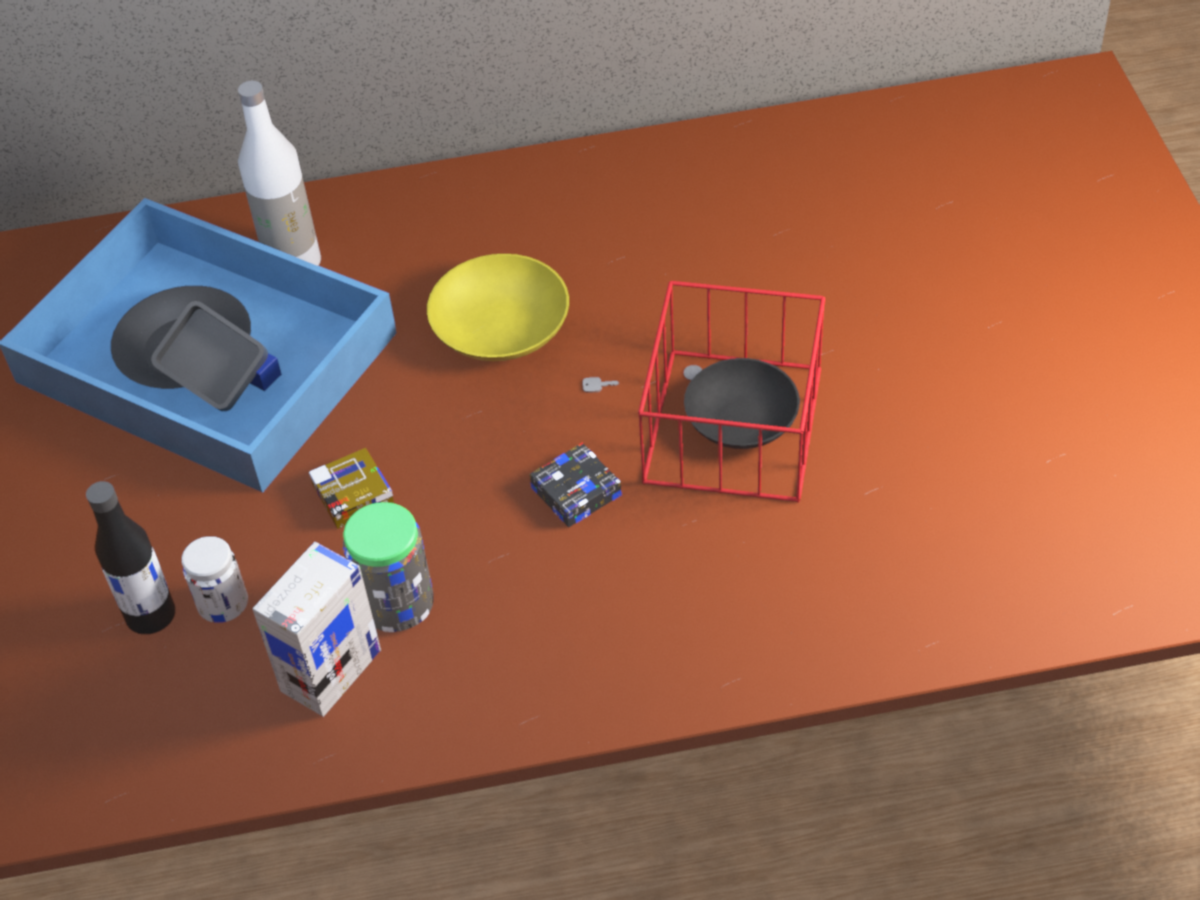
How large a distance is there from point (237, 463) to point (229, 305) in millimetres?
293

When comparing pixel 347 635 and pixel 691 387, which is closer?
pixel 347 635

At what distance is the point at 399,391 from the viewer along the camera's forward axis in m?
2.42

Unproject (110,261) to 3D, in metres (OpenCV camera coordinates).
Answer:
(-0.657, -0.253, 2.540)

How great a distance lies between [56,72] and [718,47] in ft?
3.02

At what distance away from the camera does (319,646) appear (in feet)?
6.71

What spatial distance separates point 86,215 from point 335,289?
494mm

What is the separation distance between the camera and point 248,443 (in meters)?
2.38

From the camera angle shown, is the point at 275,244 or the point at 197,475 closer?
the point at 197,475

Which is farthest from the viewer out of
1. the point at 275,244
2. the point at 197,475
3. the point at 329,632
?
the point at 275,244

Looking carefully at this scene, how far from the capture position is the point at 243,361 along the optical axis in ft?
7.92

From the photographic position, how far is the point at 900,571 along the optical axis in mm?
2206

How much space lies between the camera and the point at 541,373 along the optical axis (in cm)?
243.2

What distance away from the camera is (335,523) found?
2.28 metres

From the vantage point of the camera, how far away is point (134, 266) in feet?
8.50

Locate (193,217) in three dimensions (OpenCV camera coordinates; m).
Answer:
(-0.547, -0.313, 2.542)

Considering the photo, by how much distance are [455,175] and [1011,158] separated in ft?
2.56

